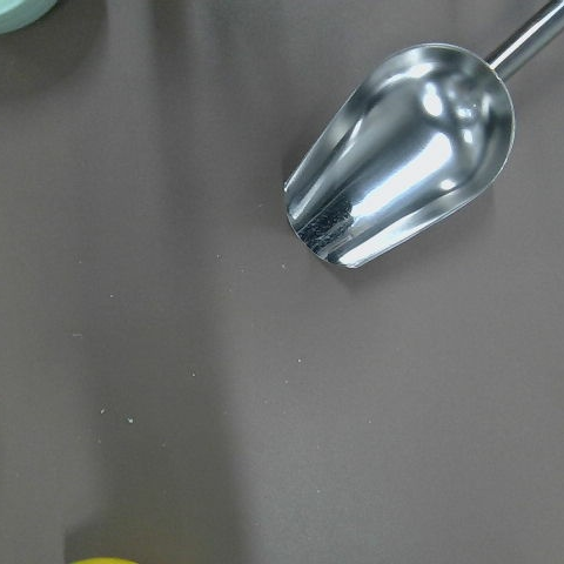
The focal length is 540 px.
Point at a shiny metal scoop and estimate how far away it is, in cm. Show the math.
Pixel: (408, 154)
Edge pixels: (386, 60), (498, 172)
Size in pixels = √((498 − 386)² + (172 − 60)²) = 158 px
Actual size ≈ 9.2 cm
Depth = focal length × actual size / size in pixels = 540 × 9.2 / 158 = 31.4 cm
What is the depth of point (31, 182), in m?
0.357
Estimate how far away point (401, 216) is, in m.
0.335
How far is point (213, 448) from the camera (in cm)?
35.6
